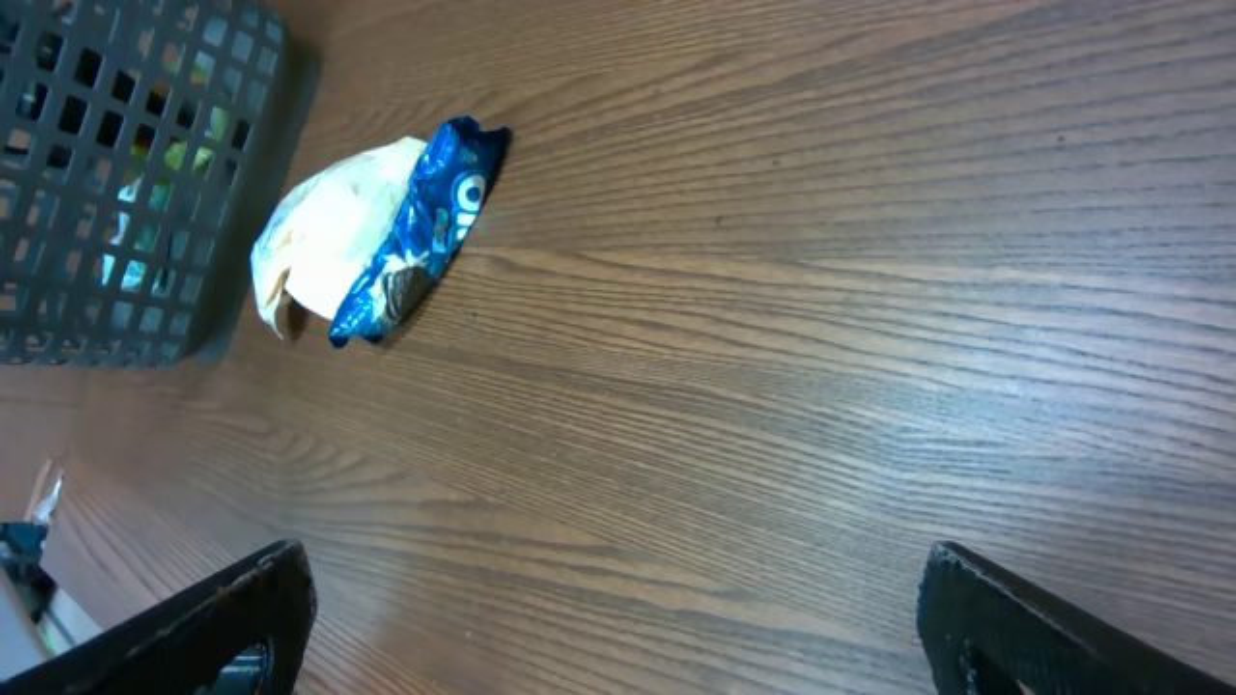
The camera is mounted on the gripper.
In this image, the depth of the blue packet is roughly 42 centimeters.
The blue packet is roughly 4 centimeters across.
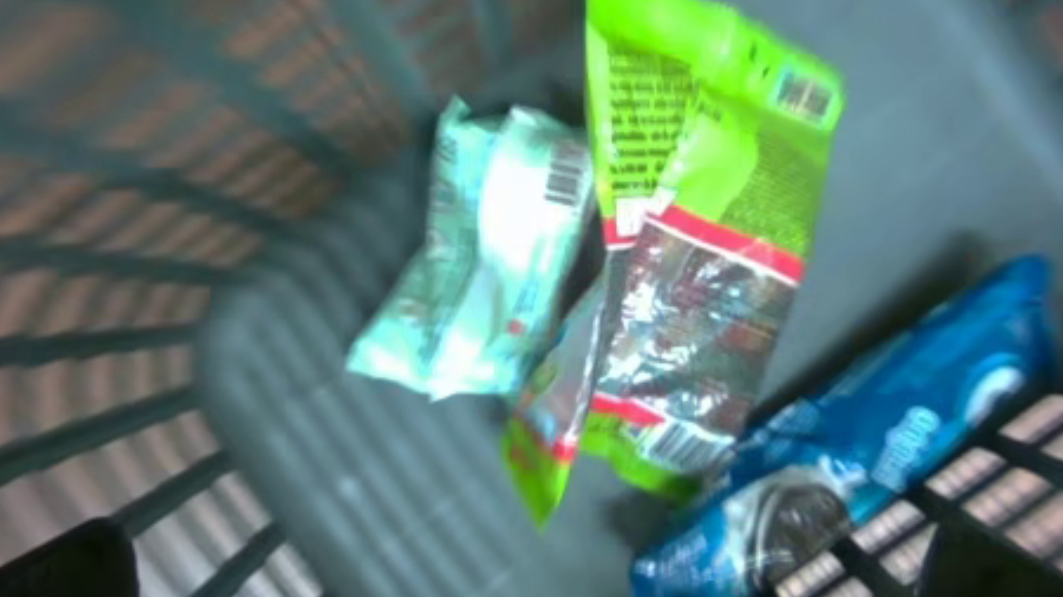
In this image, the depth of the small barcode label at (568, 163) is roughly 28 centimeters.
